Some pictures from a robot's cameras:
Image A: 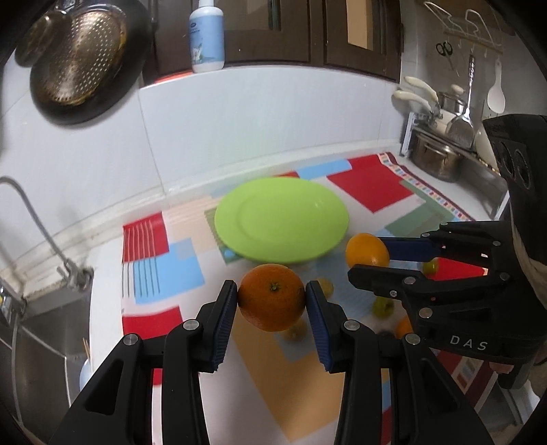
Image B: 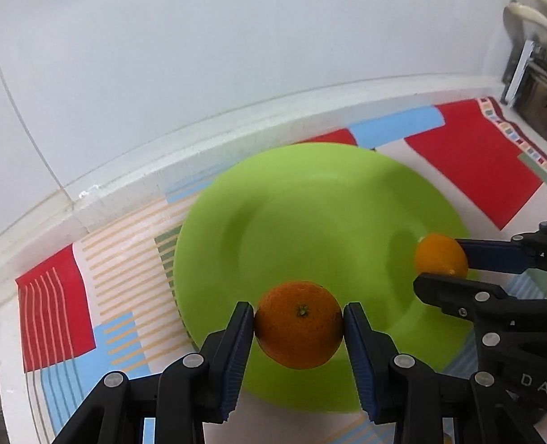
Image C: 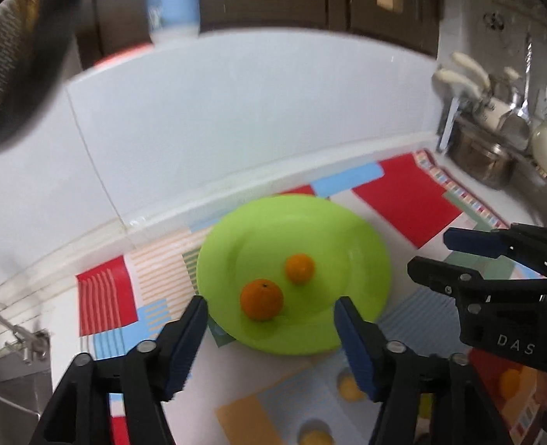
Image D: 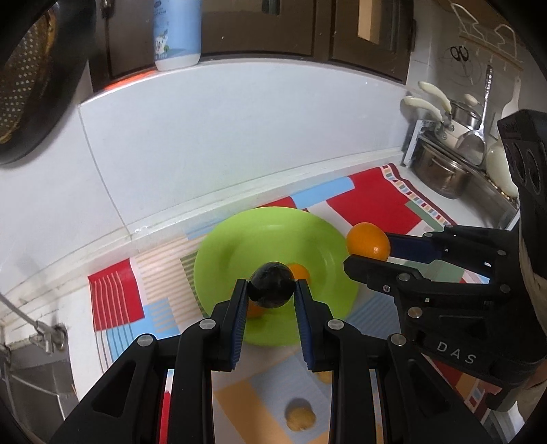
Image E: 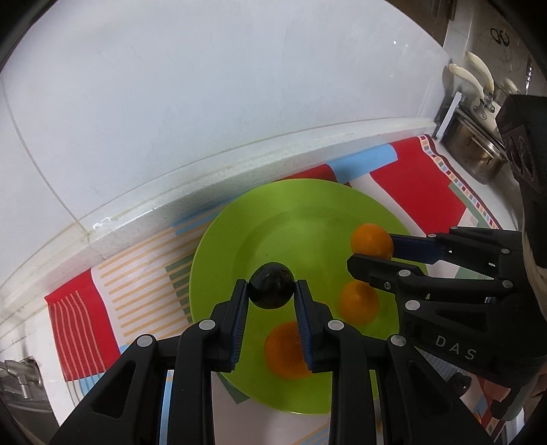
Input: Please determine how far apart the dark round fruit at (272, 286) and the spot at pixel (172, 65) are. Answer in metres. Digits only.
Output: 0.151
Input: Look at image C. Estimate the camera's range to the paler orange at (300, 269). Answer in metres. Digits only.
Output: 0.239
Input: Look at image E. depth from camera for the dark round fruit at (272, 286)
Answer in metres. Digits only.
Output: 0.107
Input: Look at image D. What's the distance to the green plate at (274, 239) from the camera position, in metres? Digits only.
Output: 0.312
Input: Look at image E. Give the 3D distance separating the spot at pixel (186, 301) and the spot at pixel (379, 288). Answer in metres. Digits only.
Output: 0.146
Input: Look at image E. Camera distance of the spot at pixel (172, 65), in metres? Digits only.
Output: 0.093
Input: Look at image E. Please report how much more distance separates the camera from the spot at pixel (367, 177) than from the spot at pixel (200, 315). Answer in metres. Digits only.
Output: 0.122
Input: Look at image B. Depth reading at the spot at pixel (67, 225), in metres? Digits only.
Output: 0.192
